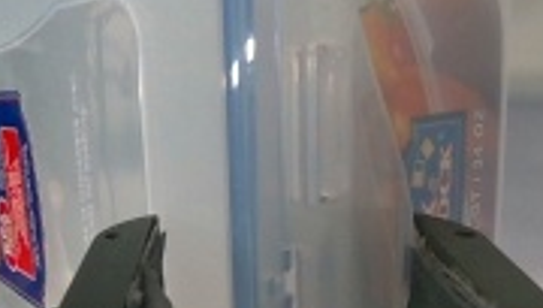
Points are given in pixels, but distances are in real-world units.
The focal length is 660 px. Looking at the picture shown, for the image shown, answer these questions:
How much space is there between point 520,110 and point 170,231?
0.12m

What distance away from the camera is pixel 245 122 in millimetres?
82

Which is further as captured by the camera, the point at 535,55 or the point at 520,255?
the point at 535,55

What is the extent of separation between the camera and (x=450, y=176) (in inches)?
5.13

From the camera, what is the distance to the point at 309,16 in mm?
84

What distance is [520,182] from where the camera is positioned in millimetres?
180

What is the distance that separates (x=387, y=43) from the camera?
11.1 centimetres

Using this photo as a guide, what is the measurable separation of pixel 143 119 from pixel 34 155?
7.8 centimetres

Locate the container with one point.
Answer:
(194, 98)

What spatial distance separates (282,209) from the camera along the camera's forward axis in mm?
85

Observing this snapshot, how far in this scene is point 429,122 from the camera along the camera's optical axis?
12.2 centimetres

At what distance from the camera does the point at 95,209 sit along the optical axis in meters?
0.16

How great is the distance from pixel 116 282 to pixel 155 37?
0.143ft

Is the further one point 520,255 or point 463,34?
point 520,255

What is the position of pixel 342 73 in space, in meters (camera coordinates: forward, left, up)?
(0.087, -0.009, 0.010)

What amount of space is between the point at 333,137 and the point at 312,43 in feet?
0.04

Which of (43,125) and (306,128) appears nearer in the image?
(306,128)

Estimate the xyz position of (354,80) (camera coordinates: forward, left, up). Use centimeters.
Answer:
(8.9, -1.1, 1.0)
